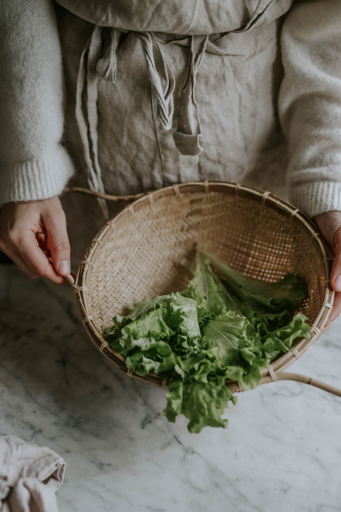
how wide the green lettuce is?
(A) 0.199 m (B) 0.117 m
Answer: (A)
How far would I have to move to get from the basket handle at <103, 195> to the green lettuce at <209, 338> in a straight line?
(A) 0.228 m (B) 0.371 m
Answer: (A)
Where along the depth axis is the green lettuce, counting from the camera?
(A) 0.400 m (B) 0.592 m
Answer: (B)
